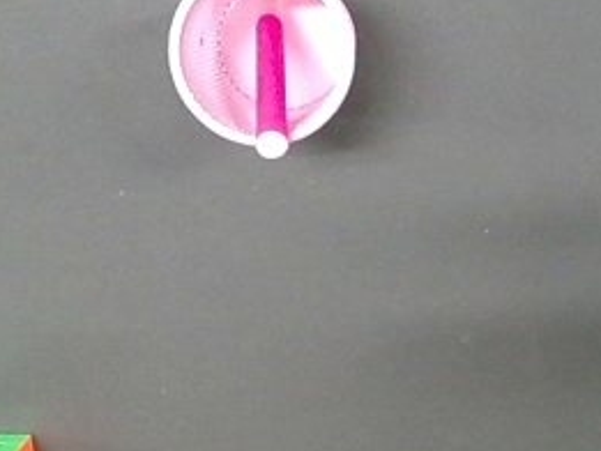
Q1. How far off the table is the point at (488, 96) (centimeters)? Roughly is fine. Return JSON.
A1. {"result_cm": 0}

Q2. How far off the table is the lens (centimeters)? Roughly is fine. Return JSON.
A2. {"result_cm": 53}

